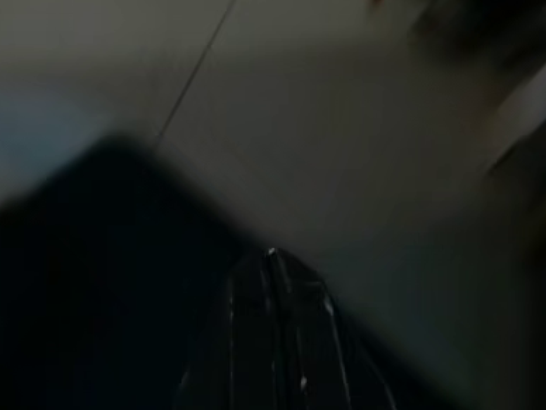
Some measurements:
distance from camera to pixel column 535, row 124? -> approx. 1065mm
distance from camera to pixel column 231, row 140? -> approx. 1034mm
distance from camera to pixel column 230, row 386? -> approx. 75mm
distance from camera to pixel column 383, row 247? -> approx. 992mm
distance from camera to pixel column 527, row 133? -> approx. 1081mm
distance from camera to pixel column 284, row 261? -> approx. 98mm
